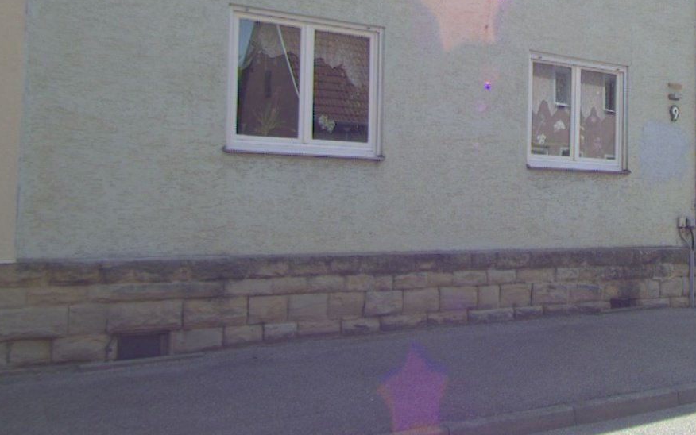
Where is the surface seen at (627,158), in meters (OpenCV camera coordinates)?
(3.59, -0.72, 9.64)

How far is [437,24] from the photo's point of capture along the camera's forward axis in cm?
837

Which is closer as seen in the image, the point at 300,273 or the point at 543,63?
the point at 300,273

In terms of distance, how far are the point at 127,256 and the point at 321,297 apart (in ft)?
5.96

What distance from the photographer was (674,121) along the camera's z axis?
32.7 ft

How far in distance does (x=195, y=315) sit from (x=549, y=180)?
4.32m

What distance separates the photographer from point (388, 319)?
8.17m

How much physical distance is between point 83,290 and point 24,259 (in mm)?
503

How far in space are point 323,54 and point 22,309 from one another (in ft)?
11.9

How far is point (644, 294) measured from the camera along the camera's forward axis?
969 centimetres

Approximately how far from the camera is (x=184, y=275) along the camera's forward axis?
7259 mm

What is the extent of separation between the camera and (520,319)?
886 cm

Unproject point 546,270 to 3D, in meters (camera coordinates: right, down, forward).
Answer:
(2.35, 0.60, 9.03)

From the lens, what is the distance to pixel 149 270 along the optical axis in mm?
7180

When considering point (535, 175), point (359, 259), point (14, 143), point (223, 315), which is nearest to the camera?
point (14, 143)

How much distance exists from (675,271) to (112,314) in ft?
23.0

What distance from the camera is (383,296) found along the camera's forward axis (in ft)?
26.7

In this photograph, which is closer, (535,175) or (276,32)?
(276,32)

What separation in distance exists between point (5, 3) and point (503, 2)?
4.99 m

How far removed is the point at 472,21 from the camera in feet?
28.2

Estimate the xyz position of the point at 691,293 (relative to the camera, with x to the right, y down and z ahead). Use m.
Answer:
(4.65, 1.00, 10.09)

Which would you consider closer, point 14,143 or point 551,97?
point 14,143

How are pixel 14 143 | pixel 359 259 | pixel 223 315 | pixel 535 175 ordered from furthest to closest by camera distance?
pixel 535 175 → pixel 359 259 → pixel 223 315 → pixel 14 143
